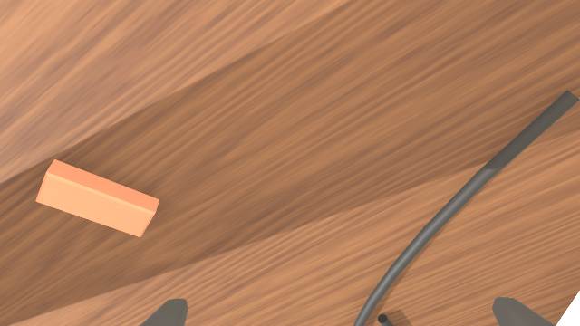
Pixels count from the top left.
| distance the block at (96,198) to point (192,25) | 85 millimetres. |
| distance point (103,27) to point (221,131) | 57 millimetres. |
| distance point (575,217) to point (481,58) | 117 millimetres. |
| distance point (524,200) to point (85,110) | 204 millimetres. |
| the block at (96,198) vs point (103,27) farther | The block at (96,198). |
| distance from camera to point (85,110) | 161 millimetres. |
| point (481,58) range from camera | 156 millimetres. |
